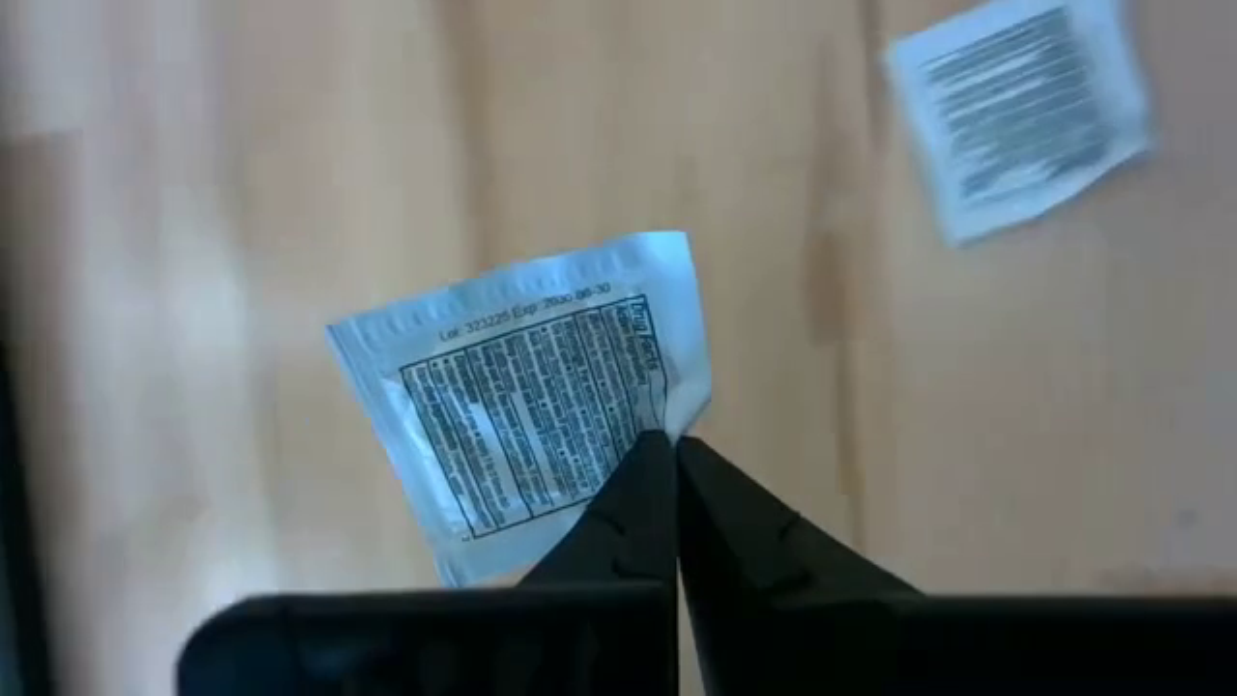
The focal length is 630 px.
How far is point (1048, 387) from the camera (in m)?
0.165
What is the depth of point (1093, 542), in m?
0.165
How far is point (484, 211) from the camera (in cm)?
20.6
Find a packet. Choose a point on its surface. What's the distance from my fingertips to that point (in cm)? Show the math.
Where the fingertips would meet: at (682, 463), depth ~ 11.0 cm
Packet: at (513, 370), depth ~ 10.5 cm
Forward = object depth - fingertip depth = 10.5 - 11.0 = -0.5 cm
Right of the fingertips ~ -2.9 cm
Down from the fingertips ~ -1.6 cm
Distance = sqrt(forward**2 + right**2 + down**2) = sqrt((-0.5)**2 + (-2.9)**2 + (-1.6)**2) = 3.3 cm
